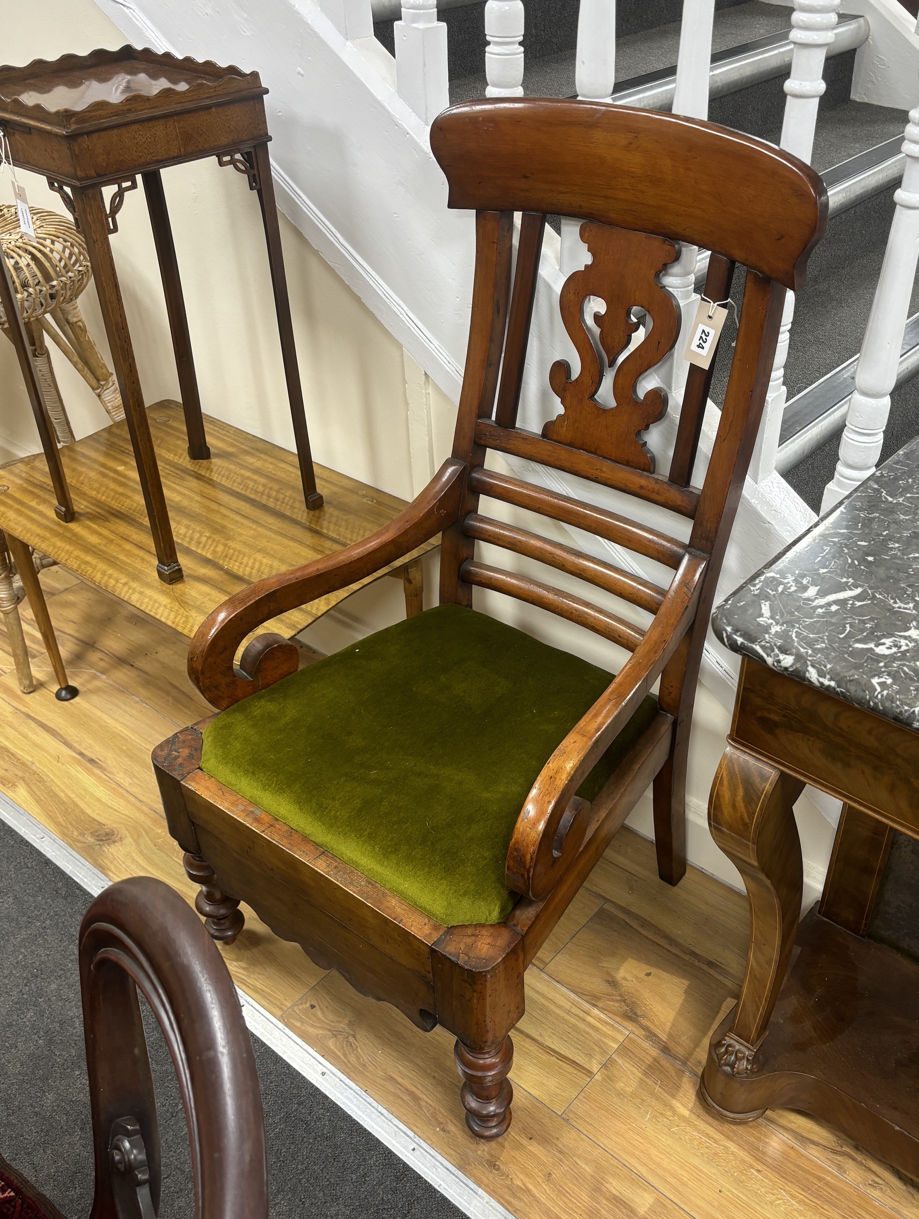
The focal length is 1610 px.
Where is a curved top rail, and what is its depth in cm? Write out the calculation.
Pixel: (636, 174)
Endpoints: (431, 131), (823, 218)
Span in pixels = sqrt((823 - 431)^2 + (218 - 131)^2) = 402 px
Physical span ≈ 48.0 cm
Depth = focal length * physical span / span in pixels = 1610 * 48.0 / 402 = 192.2 cm
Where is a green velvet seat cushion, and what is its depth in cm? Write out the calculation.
Pixel: (418, 751)
Endpoints: (209, 773), (656, 711)
Span in pixels = sqrt((656 - 209)^2 + (773 - 711)^2) = 451 px
Physical span ≈ 58.4 cm
Depth = focal length * physical span / span in pixels = 1610 * 58.4 / 451 = 208.5 cm
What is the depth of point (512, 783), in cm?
201.2
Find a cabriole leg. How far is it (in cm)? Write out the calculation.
Pixel: (768, 895)
Endpoints: (750, 1114), (760, 763)
Span in pixels = sqrt((760 - 750)^2 + (1114 - 763)^2) = 351 px
Physical span ≈ 42.8 cm
Depth = focal length * physical span / span in pixels = 1610 * 42.8 / 351 = 196.3 cm
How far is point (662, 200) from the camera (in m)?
1.925
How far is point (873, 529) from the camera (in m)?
1.787
